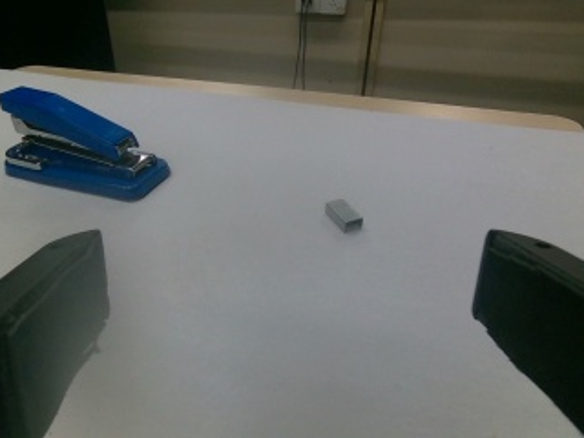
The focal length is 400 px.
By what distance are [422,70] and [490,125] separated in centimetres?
117.2

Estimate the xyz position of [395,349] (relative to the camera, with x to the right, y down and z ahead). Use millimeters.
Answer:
(44, 57, 178)

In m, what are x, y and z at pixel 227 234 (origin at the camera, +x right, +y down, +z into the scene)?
(-0.040, 0.010, 0.241)

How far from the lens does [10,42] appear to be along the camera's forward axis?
93.7cm

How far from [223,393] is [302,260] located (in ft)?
0.286

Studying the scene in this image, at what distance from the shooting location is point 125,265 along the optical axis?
215 mm

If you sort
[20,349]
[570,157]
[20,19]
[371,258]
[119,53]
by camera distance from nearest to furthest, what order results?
1. [20,349]
2. [371,258]
3. [570,157]
4. [20,19]
5. [119,53]

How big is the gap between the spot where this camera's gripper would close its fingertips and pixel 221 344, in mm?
87

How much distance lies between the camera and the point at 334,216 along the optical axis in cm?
25.3

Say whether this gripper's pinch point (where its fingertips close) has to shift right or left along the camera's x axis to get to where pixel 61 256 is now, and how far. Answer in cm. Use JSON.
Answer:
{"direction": "left", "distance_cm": 4.3}

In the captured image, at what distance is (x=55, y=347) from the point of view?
0.066 m

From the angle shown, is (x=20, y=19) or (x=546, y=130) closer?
(x=546, y=130)

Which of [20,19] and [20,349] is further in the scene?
[20,19]

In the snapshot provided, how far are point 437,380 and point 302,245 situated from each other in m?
0.099

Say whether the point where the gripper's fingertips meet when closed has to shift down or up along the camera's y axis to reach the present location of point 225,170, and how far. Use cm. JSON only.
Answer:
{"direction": "up", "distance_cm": 4.4}

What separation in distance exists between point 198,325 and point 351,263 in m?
0.089

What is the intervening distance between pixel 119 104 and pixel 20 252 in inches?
9.72

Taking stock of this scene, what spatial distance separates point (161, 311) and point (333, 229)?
113 millimetres

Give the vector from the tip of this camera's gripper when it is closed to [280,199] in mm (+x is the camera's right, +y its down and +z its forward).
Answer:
(-6, -19, 161)

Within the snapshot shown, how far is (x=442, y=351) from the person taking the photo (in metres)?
0.178

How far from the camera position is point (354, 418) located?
0.153m

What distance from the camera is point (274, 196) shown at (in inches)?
10.87

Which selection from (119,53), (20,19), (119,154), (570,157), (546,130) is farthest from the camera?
(119,53)

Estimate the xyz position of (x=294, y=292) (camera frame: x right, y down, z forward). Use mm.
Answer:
(1, 38, 204)

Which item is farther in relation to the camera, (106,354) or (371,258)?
(371,258)

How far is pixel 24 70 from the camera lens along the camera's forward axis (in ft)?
1.987

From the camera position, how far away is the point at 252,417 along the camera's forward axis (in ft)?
0.496
